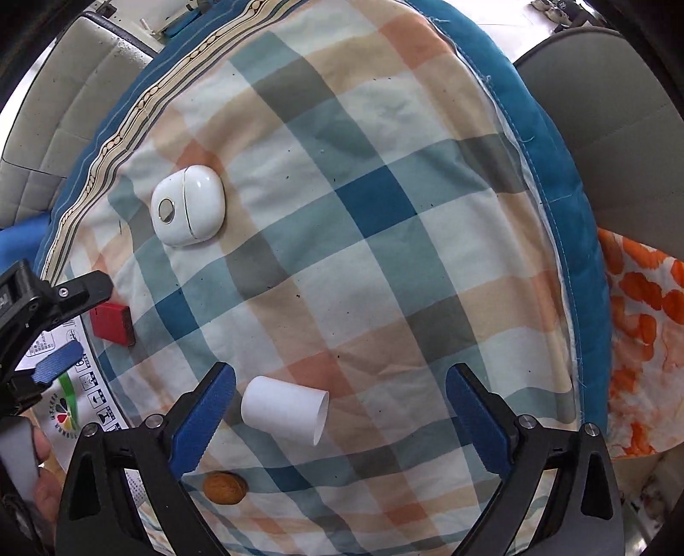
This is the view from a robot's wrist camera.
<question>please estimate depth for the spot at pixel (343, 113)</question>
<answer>roughly 10.2 cm</answer>
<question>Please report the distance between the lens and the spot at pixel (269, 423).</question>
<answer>roughly 12.5 cm</answer>
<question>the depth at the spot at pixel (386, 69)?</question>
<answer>roughly 8.9 cm</answer>
